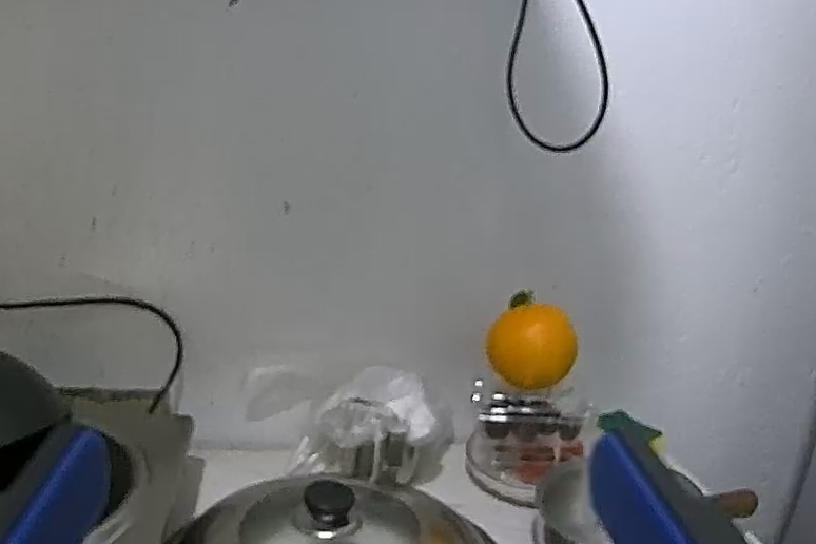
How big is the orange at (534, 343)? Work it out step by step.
Physical size ≈ 9.2 cm
Edge pixels: (505, 382), (561, 309)
Size in pixels = √((561 − 505)² + (382 − 309)²) = 92 px
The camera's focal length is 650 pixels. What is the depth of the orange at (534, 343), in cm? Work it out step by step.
Distance from the camera = focal length × physical size / size in pixels = 650 × 9.2 / 92 = 65.0 cm
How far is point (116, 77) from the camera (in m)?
0.68
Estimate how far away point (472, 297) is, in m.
0.76
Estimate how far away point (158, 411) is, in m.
0.73
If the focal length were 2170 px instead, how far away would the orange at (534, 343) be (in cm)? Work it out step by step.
Distance from the camera = focal length × physical size / size in pixels = 2170 × 9.2 / 92 = 217.0 cm
